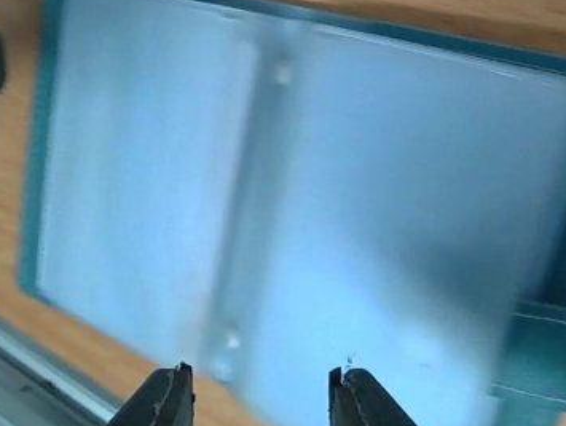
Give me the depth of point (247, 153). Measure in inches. 5.7 in, roughly.
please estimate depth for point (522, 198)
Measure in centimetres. Depth: 12.0 cm.
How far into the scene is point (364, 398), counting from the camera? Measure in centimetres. Looks like 8.0 cm.
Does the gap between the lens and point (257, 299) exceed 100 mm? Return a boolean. True
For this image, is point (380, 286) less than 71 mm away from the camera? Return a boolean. False
